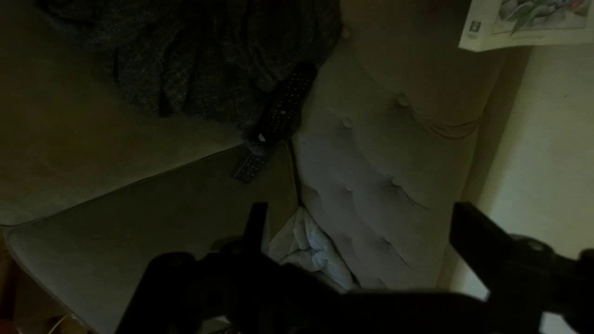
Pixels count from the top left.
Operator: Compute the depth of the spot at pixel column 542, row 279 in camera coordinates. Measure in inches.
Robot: approximately 3.6 in
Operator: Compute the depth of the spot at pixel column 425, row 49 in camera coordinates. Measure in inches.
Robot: approximately 16.3 in
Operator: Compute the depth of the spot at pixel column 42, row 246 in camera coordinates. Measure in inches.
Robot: approximately 24.3 in
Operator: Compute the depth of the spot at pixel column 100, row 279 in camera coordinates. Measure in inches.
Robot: approximately 27.6 in
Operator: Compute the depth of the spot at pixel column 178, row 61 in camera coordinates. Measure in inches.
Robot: approximately 16.8 in
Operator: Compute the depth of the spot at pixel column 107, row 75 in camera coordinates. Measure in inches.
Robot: approximately 18.4 in
